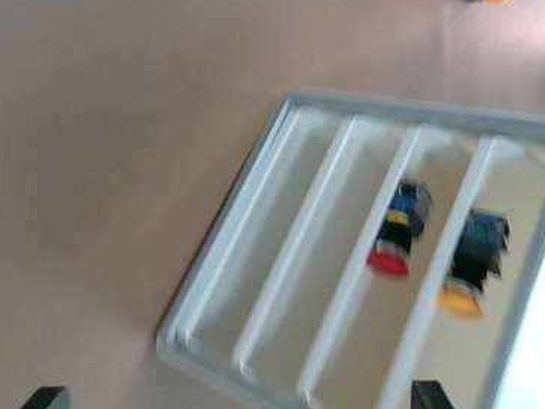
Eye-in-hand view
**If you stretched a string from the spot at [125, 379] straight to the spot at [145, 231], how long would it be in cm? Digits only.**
13.6

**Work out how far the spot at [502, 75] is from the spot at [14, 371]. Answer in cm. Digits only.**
102.1

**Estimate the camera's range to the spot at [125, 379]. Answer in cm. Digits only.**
51.7

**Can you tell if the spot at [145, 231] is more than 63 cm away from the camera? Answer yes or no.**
No.

